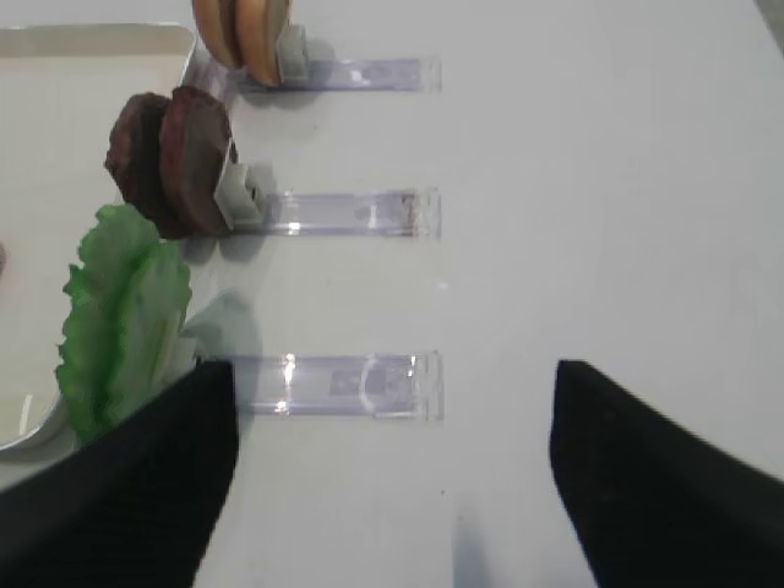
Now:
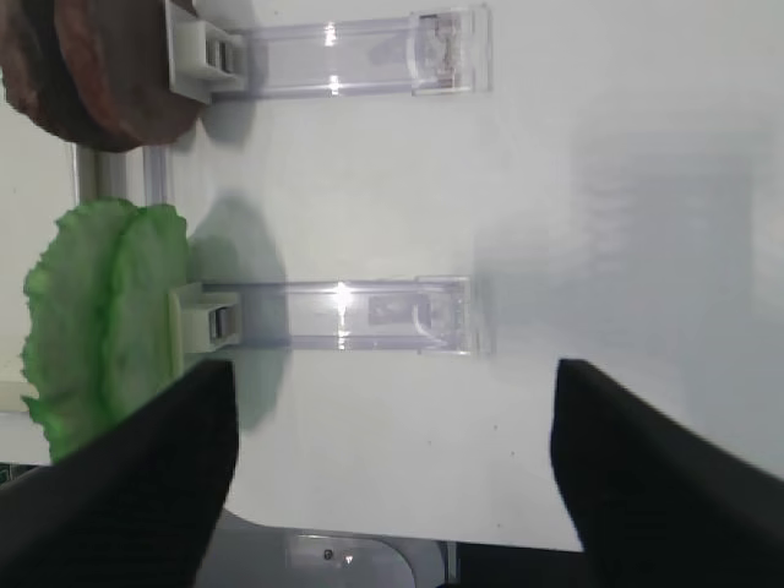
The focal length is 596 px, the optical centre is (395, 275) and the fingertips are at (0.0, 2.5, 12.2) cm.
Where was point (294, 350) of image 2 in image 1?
[257, 417]
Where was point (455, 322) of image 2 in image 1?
[408, 392]
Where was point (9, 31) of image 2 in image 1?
[127, 125]
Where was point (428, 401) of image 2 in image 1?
[378, 465]
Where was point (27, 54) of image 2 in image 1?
[132, 140]
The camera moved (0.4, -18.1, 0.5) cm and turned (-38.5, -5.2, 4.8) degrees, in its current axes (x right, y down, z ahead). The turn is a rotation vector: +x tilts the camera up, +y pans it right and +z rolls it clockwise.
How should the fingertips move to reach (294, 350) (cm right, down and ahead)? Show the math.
Match in image 1: (257, 417)
Lens distortion: small
Without the rotation = (257, 417) rotated by (38.5, 5.2, -4.8) degrees = (303, 7)
Disparity in y = 7 - 350 = -343 px
Pixels from centre = 7 - 275 = -268 px
Depth = (focal length * move down - pixels from centre * move ahead) / disparity = (596 * (-18.1) - (-268) * 0.5) / (-343) = (-10787.6 - (-134)) / (-343) = -10653.6 / (-343) = 31.1 cm
Right of the camera = (x - centre x) * depth / focal length = (294 - 395) * 31.1 / 596 = -5.3 cm
Down from the camera = (y - centre y) * depth / focal length = (350 - 275) * 31.1 / 596 = 3.9 cm
Offset = (right, down, depth) - fingertips = (-5.3, 3.9, 31.1) - (0.0, 2.5, 12.2) = (-5.3, 1.4, 18.9) cm
If I closed now, would that point be between the fingertips? no
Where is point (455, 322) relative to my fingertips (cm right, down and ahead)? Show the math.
Match in image 1: (408, 392)
Lens distortion: small
Without the rotation = (408, 392) rotated by (38.5, 5.2, -4.8) degrees = (461, -39)
Disparity in y = -39 - 322 = -361 px
Pixels from centre = -39 - 275 = -314 px
Depth = (focal length * move down - pixels from centre * move ahead) / disparity = (596 * (-18.1) - (-314) * 0.5) / (-361) = (-10787.6 - (-157)) / (-361) = -10630.6 / (-361) = 29.4 cm
Right of the camera = (x - centre x) * depth / focal length = (455 - 395) * 29.4 / 596 = 3.0 cm
Down from the camera = (y - centre y) * depth / focal length = (322 - 275) * 29.4 / 596 = 2.3 cm
Offset = (right, down, depth) - fingertips = (3.0, 2.3, 29.4) - (0.0, 2.5, 12.2) = (3.0, -0.2, 17.2) cm
If I closed now, would that point be between the fingertips? no
